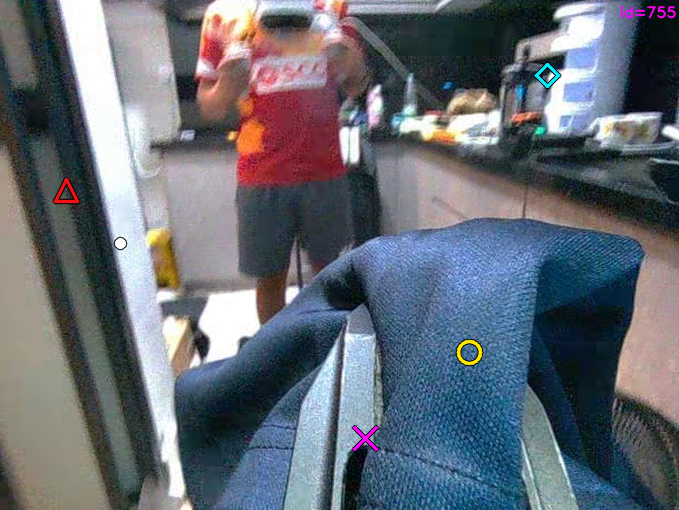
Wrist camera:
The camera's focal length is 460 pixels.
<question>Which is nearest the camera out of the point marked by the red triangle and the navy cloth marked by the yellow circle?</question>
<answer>the navy cloth marked by the yellow circle</answer>
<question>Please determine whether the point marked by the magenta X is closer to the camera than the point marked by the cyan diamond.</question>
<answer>yes</answer>
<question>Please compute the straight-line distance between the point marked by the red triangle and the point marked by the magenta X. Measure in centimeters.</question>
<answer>about 93 cm</answer>
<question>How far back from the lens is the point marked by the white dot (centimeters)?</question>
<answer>about 100 cm</answer>
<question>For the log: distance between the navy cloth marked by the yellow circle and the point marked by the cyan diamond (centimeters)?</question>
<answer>about 150 cm</answer>
